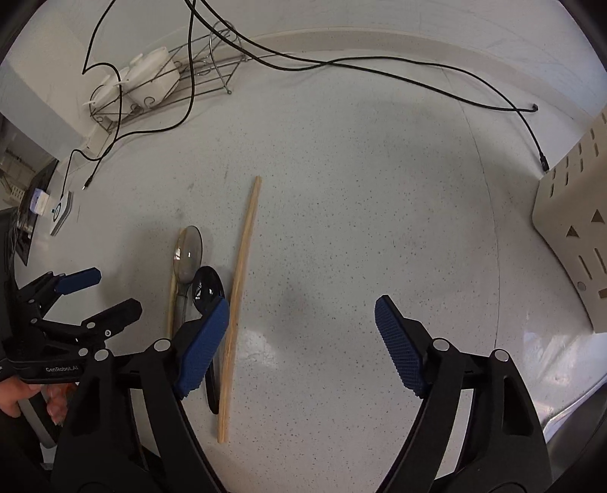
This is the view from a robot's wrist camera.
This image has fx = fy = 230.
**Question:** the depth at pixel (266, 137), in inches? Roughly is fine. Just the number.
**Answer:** 9

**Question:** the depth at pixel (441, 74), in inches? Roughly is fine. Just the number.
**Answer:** 9

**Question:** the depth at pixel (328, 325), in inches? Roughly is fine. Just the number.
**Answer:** 6

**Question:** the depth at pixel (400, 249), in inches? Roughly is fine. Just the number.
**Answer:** 7

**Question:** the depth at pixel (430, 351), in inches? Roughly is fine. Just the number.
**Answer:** 3

